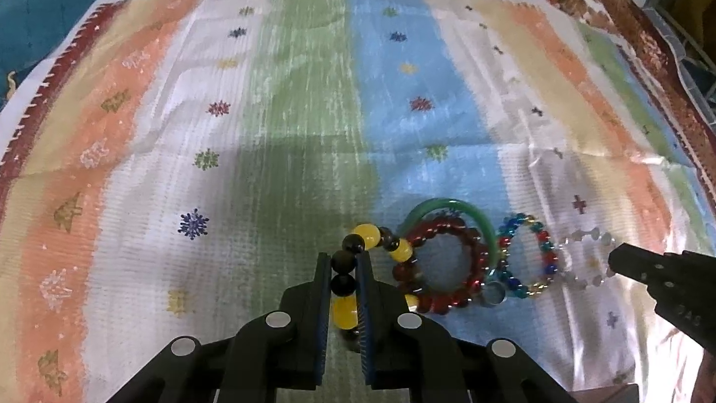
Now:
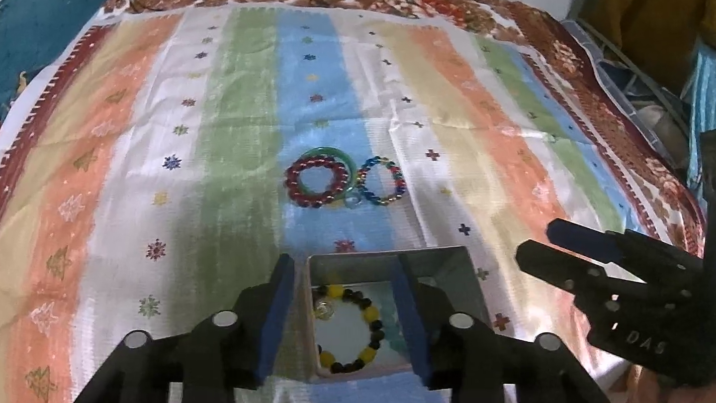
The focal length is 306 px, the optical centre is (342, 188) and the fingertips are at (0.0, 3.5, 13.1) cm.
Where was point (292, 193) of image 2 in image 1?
[409, 291]
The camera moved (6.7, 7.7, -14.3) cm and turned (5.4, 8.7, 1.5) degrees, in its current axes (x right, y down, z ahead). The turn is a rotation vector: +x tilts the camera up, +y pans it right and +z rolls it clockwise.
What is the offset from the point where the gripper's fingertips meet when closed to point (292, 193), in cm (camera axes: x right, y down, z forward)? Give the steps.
In image 1: (409, 291)
Lens distortion: small
Corrected for the turn = (409, 291) rotated by (-5.4, -8.7, -1.5) degrees = (366, 320)
Parallax in y = 320 - 193 = 127 px
Pixels from centre = 320 - 188 = 132 px
Depth = (focal length * move down - pixels from centre * move ahead) / parallax = (306 * 7.7 - 132 * (-14.3)) / 127 = (2356.2 - (-1887.6)) / 127 = 4243.8 / 127 = 33.4 cm
Right of the camera = (x - centre x) * depth / focal length = (292 - 342) * 33.4 / 306 = -5.5 cm
Down from the camera = (y - centre y) * depth / focal length = (193 - 188) * 33.4 / 306 = 0.5 cm
From the fingertips = (right, down, depth) - fingertips = (-5.5, 0.5, 33.4) - (0.0, 3.5, 13.1) = (-5.5, -3.0, 20.3) cm
Would the fingertips close on that exact spot? no
